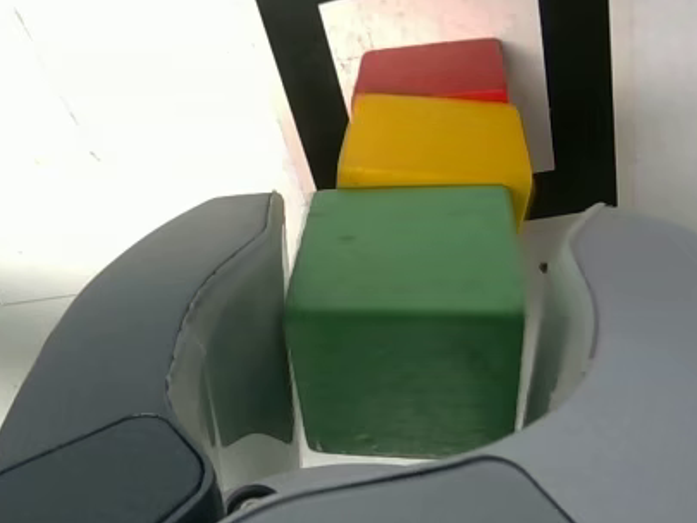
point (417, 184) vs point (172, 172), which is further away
Looks like point (172, 172).
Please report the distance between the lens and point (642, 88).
Depth: 20.9 centimetres.
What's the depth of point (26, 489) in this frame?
The depth is 6.5 centimetres.
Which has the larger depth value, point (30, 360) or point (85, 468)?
I think point (30, 360).
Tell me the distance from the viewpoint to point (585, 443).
The depth is 6.5 centimetres.
